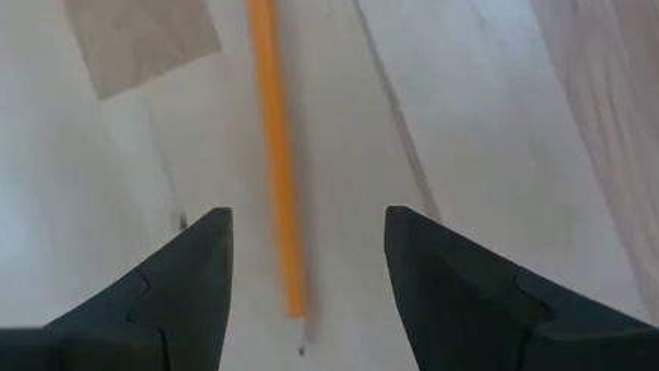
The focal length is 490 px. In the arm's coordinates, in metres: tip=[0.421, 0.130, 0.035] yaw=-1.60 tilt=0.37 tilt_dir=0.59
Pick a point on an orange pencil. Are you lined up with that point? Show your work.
Orange pencil: pixel (288, 259)
Going straight down, the gripper lands at: (327, 191)
Error right in the image ≈ -0.011 m
Error up in the image ≈ -0.021 m
Image right, in the arm's axes = (cos(yaw), sin(yaw)) = (cos(-1.60), sin(-1.60)) = (-0.029, -1.000)
Image up, in the arm's axes = (-sin(yaw), cos(yaw)) = (1.000, -0.029)
Move = error right × image right + error up × image up = -0.011 × (-0.029, -1.000) + (-0.021) × (1.000, -0.029) = (-0.021, 0.012) m
Target = tip + move = (0.421, 0.130) + (-0.021, 0.012) = (0.400, 0.142) m
Distance to move = √((-0.021)² + 0.012²) = 0.024 m
Lined up (within 0.02 m)? 0.024 ≥ 0.02, so no
